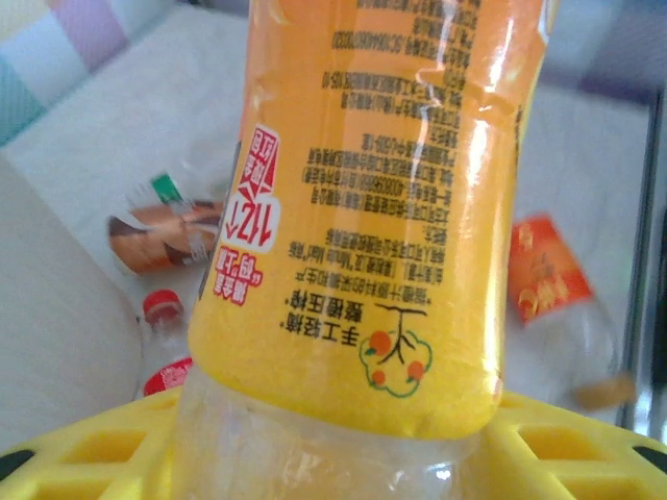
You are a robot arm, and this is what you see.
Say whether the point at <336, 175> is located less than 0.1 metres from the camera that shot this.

yes

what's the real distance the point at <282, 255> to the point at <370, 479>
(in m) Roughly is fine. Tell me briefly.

My estimate is 0.03 metres.

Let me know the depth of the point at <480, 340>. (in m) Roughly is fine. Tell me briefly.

Its depth is about 0.06 metres.

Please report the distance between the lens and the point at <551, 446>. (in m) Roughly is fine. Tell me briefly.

0.07 metres from the camera.

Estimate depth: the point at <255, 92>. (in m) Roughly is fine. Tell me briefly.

0.07 metres, roughly.

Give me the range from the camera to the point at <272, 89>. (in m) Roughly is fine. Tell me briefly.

Somewhere near 0.07 metres.

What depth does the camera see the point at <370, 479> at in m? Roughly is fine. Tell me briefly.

Depth: 0.06 metres.

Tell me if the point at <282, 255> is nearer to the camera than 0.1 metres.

yes

